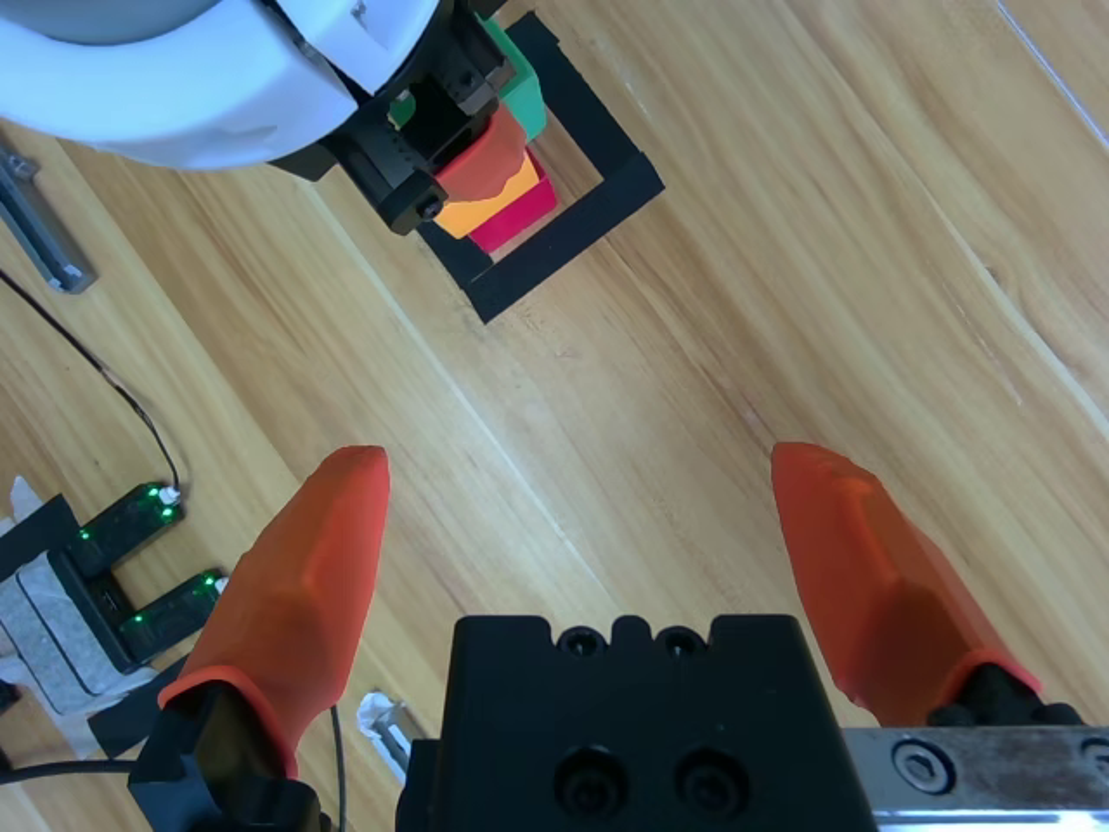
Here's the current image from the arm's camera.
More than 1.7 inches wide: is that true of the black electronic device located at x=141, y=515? Nope
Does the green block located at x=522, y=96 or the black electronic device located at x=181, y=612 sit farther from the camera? The black electronic device
